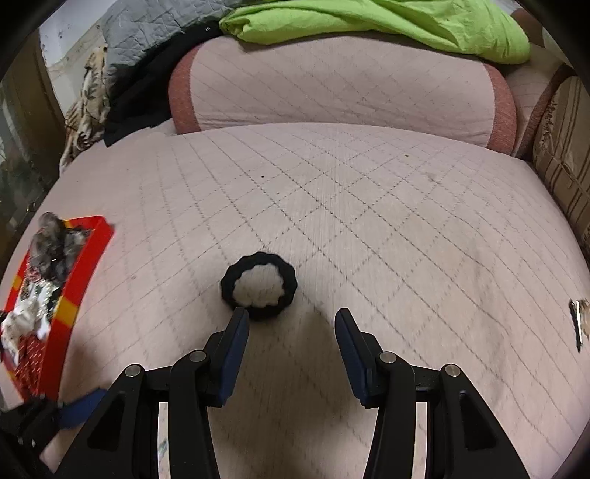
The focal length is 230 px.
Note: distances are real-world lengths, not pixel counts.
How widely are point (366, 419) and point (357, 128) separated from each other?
0.384 metres

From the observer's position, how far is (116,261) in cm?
20.1

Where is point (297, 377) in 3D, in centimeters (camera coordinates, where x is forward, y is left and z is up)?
(13.2, -0.4, -8.0)

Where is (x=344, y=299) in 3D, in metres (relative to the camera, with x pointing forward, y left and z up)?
(0.160, -0.039, -0.033)

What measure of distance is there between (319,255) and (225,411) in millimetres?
139

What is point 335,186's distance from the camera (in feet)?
0.749

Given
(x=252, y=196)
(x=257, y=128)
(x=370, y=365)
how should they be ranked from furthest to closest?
(x=257, y=128) > (x=252, y=196) > (x=370, y=365)

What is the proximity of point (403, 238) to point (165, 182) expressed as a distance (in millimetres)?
307

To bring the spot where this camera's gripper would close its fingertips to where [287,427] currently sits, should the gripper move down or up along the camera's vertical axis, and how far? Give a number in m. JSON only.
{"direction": "down", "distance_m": 0.072}

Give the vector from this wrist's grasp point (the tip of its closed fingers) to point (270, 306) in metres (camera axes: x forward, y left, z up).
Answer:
(0.032, 0.016, -0.001)

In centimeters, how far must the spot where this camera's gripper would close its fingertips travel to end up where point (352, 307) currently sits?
5.0

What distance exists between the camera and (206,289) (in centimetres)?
17.5

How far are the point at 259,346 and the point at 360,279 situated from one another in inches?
3.52

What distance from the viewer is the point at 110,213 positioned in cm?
25.9

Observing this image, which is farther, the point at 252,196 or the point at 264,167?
the point at 264,167

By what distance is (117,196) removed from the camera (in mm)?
283

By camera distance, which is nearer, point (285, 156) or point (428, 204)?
point (428, 204)

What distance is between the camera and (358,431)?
0.344 feet

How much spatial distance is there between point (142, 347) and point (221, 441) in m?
0.098

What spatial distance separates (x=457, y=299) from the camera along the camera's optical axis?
14.4cm

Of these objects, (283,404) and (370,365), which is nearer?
(370,365)

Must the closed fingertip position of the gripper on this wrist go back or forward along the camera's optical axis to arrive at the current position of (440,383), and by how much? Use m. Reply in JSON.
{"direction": "back", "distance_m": 0.070}

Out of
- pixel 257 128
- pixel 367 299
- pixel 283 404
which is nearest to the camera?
pixel 283 404

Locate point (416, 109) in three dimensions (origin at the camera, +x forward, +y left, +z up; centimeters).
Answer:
(30.3, -22.9, 26.4)

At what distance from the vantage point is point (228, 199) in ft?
0.763

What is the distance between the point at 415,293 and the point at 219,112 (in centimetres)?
45.8

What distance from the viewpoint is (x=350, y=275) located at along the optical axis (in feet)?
0.557
